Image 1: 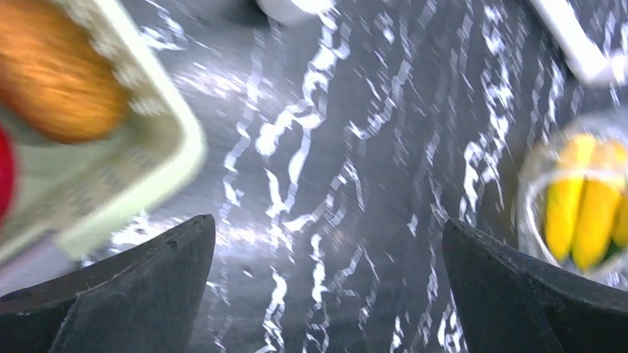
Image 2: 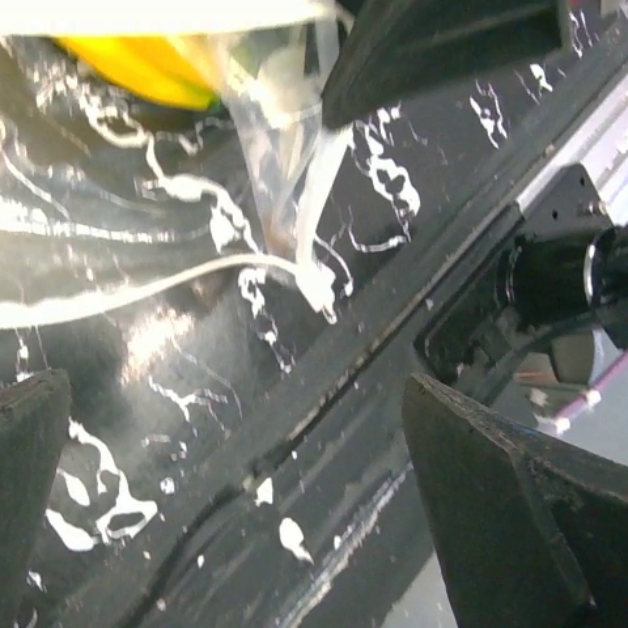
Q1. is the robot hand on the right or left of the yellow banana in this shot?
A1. Right.

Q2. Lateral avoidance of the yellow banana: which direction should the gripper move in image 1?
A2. Left.

